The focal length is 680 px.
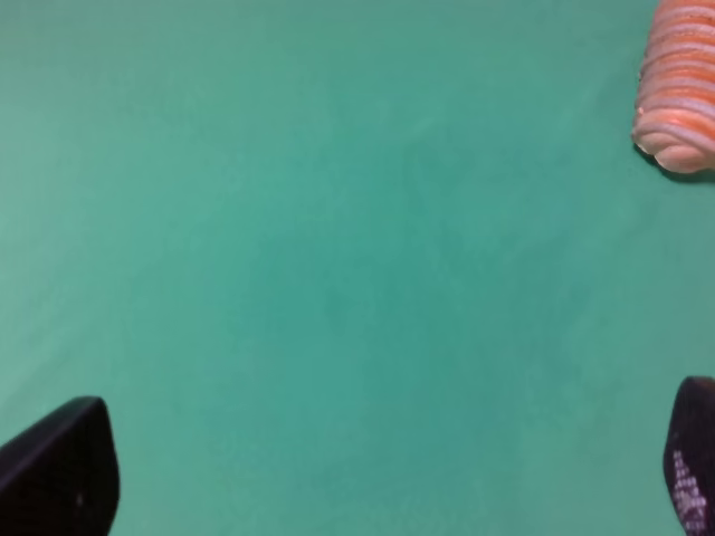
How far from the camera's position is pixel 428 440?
13.58 inches

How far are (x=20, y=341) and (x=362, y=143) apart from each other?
0.23 metres

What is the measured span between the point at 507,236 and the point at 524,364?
0.268 ft

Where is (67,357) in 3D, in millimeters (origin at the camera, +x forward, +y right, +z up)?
(375, -158, -51)

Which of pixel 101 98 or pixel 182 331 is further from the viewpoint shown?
pixel 101 98

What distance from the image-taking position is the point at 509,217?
0.41 metres

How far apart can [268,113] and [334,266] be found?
13.0 centimetres

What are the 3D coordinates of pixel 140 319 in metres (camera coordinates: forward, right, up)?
(0.386, -0.122, -0.031)

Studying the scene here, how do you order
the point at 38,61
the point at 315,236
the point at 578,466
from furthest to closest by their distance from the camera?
the point at 38,61 → the point at 315,236 → the point at 578,466

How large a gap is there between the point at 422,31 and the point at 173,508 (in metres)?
0.36

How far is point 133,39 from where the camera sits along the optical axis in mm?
504

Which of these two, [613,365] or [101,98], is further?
[101,98]

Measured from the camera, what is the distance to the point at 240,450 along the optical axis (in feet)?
1.13

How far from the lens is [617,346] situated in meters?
0.37

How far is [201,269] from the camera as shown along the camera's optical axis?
1.317 ft

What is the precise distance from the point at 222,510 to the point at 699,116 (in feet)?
1.12

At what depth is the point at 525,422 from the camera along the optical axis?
348mm

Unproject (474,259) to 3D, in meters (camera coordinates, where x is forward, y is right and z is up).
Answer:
(0.397, 0.069, 0.003)

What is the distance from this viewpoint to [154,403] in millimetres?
360

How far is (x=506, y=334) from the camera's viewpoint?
1.222ft

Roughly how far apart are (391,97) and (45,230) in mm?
238

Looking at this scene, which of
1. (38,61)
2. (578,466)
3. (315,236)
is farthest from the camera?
(38,61)
